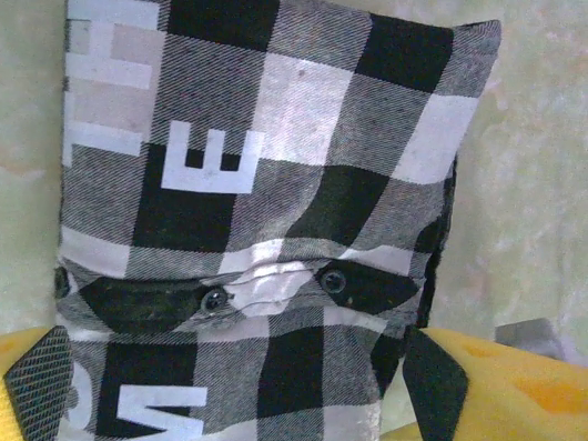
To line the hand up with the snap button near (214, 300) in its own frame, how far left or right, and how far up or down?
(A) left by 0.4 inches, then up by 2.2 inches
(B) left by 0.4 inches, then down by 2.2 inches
(B)
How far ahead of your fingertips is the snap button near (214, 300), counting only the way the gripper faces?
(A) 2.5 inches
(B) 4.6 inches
(A)
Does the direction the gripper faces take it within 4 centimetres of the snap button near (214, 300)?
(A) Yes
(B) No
(B)
